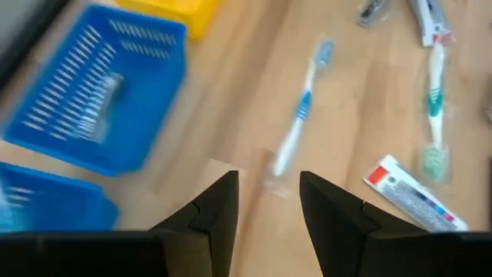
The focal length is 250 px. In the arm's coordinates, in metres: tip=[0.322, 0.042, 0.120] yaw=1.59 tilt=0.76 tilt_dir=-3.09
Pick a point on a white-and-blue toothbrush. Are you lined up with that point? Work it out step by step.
White-and-blue toothbrush: at (321, 58)
Spot straight below the gripper: (264, 218)
Offset right in the image ~ 0.066 m
Offset up in the image ~ 0.163 m
Image right, in the arm's axes = (cos(yaw), sin(yaw)) = (cos(1.59), sin(1.59)) = (-0.019, 1.000)
Image up, in the arm's axes = (-sin(yaw), cos(yaw)) = (-1.000, -0.019)
Move = offset right * image right + offset up * image up = 0.066 * (-0.019, 1.000) + 0.163 * (-1.000, -0.019) = (-0.164, 0.063) m
Target = tip + move = (0.322, 0.042) + (-0.164, 0.063) = (0.158, 0.105) m
Length of the move = sqrt((-0.164)**2 + 0.063**2) = 0.176 m
Lined up (within 0.02 m)? 0.176 >= 0.02, so no
